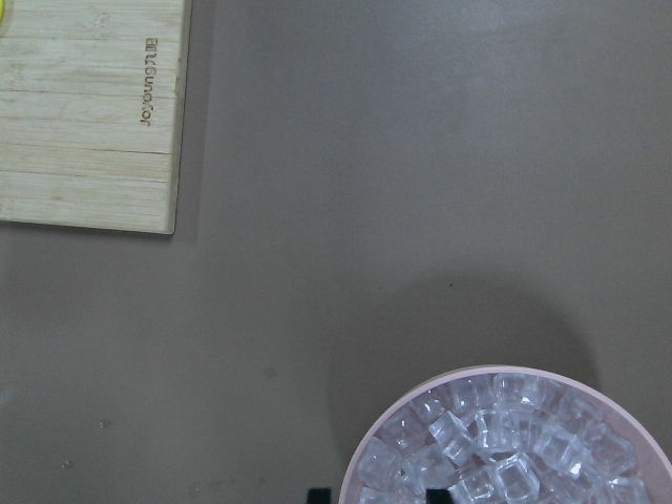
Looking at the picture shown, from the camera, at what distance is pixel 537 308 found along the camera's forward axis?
37.0 centimetres

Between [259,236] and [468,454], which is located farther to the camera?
[259,236]

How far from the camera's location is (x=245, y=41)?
1.305ft

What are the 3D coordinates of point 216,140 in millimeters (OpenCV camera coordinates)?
(-100, -91, 402)

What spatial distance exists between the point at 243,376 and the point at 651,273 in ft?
1.07

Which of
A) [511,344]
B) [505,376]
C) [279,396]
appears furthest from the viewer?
[279,396]

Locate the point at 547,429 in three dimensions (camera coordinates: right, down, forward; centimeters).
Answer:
(13.2, 11.3, 30.5)

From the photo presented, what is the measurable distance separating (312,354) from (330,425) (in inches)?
2.33

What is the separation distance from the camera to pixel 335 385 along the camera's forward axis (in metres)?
0.39

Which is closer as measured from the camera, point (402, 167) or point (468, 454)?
point (468, 454)

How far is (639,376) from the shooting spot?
0.36 meters

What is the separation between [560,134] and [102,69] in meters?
0.37

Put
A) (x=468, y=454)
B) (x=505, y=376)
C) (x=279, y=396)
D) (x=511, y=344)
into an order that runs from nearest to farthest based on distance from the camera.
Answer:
1. (x=505, y=376)
2. (x=468, y=454)
3. (x=511, y=344)
4. (x=279, y=396)

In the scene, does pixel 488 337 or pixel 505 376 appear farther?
pixel 488 337

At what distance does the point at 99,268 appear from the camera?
41.8 centimetres

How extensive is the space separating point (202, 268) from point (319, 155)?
0.14 m

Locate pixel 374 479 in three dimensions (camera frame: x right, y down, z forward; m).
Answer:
(0.024, 0.147, 0.312)

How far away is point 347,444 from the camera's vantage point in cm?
39.1

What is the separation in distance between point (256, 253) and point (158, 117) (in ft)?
0.45

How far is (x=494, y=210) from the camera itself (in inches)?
14.72

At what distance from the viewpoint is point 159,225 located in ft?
1.29

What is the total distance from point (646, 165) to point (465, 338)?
185 millimetres

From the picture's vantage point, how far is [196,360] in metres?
0.41
